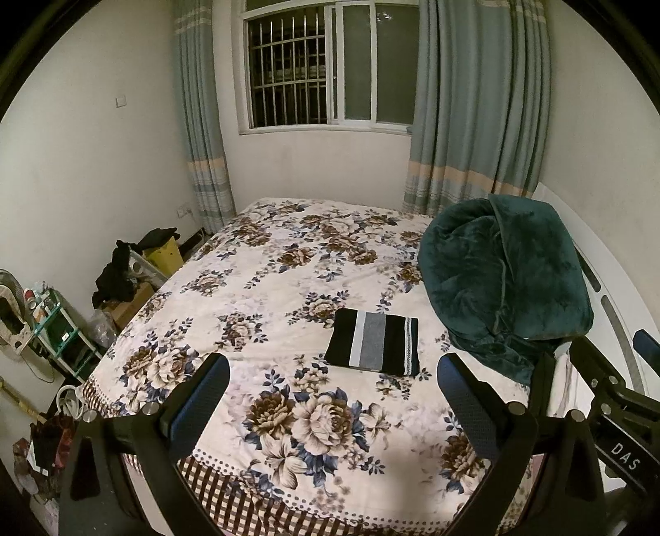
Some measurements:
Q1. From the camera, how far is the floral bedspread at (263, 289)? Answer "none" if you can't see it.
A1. Approx. 41.1 inches

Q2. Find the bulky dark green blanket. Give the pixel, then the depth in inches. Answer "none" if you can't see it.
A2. (503, 285), 31.2 inches

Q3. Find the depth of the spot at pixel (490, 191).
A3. Approx. 52.9 inches

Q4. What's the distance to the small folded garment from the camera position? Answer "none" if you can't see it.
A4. Approx. 31.4 inches

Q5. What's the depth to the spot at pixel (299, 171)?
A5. Approx. 72.9 inches

